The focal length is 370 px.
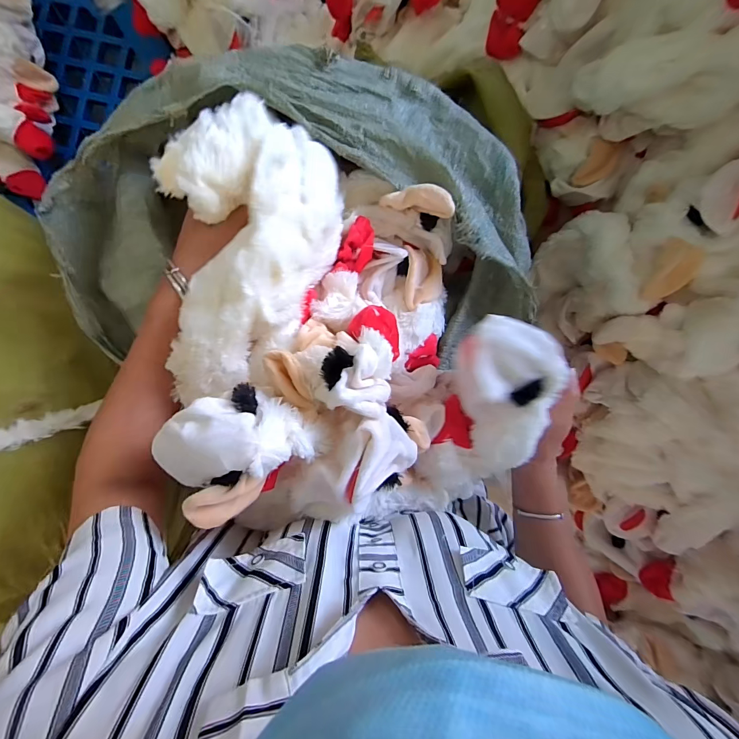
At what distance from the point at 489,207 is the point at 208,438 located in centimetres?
44.0

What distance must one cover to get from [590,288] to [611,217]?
0.427 feet

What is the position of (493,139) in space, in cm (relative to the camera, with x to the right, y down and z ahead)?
(16.2, -30.0, 48.0)

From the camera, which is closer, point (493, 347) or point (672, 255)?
point (493, 347)

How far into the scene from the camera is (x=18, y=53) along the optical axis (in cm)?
88.5

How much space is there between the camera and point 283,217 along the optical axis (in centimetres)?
32.3

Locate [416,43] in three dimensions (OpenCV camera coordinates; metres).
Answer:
(0.107, -0.748, 0.842)

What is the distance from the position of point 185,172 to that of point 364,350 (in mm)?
215

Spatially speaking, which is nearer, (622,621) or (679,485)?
(679,485)

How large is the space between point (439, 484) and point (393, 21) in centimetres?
102.5

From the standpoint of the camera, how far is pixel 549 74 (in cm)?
68.3

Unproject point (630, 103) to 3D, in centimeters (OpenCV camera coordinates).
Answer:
(42.5, -43.3, 59.8)

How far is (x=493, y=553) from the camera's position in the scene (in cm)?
32.6

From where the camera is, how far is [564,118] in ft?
2.311

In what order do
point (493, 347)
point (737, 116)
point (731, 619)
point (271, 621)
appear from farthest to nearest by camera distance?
point (731, 619) > point (737, 116) > point (493, 347) > point (271, 621)

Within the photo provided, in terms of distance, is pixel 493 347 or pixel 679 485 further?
pixel 679 485

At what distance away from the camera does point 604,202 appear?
716 mm

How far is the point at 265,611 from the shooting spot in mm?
255

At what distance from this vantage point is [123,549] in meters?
0.285

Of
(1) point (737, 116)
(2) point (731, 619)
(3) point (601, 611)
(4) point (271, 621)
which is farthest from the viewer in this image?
(2) point (731, 619)

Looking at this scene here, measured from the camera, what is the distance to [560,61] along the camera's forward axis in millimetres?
664

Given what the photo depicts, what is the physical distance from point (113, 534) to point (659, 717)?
386 millimetres

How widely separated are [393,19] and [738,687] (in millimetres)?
1534
